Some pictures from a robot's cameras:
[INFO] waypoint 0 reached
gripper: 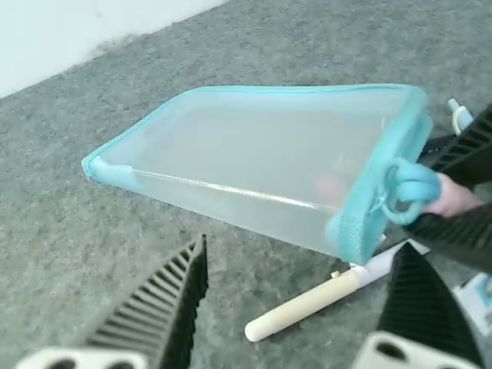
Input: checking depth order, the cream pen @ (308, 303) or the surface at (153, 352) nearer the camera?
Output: The surface at (153, 352).
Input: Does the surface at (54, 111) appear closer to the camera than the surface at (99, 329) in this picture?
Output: No.
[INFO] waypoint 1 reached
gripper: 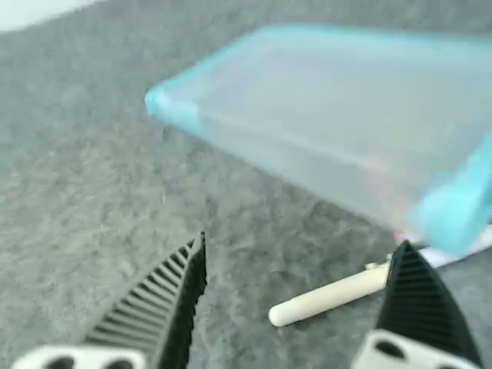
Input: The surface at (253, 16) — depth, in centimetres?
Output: 28.5cm.
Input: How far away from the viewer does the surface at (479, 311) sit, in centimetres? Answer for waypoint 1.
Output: 17.2cm.
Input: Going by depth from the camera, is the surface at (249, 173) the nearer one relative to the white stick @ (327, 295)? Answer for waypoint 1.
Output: No.
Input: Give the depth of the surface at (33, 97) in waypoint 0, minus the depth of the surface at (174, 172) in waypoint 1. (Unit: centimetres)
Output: 11.3cm.
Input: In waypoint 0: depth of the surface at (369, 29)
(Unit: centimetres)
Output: 30.1cm.
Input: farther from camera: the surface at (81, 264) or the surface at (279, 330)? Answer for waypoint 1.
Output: The surface at (81, 264).
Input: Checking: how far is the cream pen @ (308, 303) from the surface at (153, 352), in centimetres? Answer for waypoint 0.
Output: 12.9cm.
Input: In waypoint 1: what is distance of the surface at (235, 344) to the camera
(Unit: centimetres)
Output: 18.3cm.
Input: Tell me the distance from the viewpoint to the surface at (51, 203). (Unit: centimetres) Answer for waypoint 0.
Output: 26.8cm.
